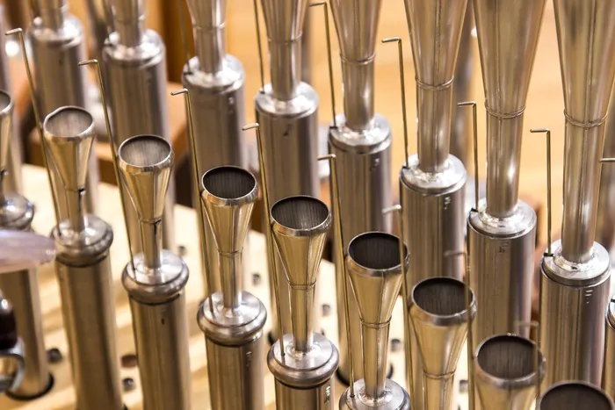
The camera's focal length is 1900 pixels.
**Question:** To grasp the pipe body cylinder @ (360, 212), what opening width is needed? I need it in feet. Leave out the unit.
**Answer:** 0.1

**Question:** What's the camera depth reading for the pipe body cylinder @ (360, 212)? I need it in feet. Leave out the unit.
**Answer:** 4.5

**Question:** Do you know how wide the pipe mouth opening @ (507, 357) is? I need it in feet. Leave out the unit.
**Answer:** 0.1

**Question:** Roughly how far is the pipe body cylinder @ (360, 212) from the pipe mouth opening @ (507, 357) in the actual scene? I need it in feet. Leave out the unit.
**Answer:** 0.9

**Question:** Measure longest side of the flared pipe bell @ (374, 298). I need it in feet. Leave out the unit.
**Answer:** 0.3

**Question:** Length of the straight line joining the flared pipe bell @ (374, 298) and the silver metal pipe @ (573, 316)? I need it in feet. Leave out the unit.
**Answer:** 0.5

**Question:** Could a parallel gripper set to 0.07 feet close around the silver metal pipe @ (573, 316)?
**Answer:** Nope

